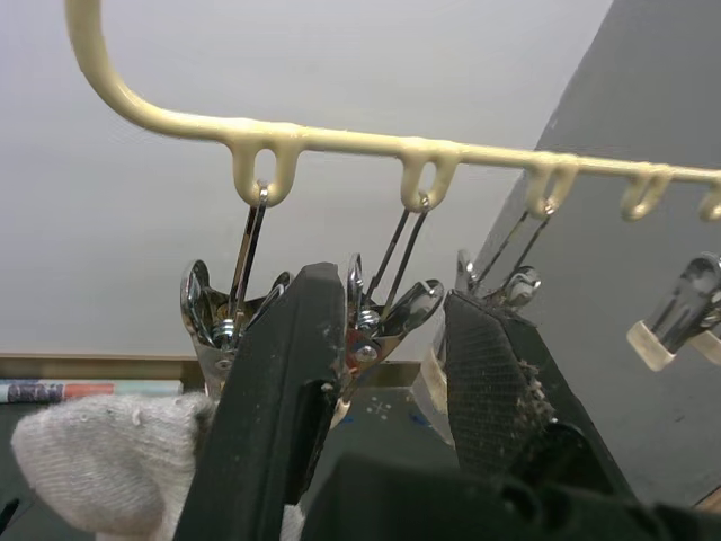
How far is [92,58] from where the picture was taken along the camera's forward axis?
9.9 cm

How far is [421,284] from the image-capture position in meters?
0.124

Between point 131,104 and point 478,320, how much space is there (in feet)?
0.317

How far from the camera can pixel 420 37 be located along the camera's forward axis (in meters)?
0.596

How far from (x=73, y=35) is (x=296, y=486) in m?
0.107

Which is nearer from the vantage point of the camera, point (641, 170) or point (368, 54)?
point (641, 170)

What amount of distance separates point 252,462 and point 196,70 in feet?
1.914

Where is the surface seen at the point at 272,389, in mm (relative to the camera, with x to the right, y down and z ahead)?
(-13, 17, 63)

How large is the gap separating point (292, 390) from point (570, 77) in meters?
0.842

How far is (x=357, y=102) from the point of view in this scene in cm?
62.9

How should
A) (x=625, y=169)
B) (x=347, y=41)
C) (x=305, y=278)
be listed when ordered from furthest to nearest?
(x=347, y=41) → (x=625, y=169) → (x=305, y=278)

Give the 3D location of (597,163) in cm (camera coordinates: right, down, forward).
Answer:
(9.8, -4.5, 17.8)

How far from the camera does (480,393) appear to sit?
0.079m

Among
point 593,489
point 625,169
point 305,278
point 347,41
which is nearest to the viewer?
point 593,489

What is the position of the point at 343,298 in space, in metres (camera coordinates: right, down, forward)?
(-0.003, 0.005, 0.085)

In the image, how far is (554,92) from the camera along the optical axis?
730mm

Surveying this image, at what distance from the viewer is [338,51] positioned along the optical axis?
1.891ft

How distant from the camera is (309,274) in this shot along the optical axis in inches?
3.58

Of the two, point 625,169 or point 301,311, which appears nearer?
point 301,311

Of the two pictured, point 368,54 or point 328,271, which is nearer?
point 328,271

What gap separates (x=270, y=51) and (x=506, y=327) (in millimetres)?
564

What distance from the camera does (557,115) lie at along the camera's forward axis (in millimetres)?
772
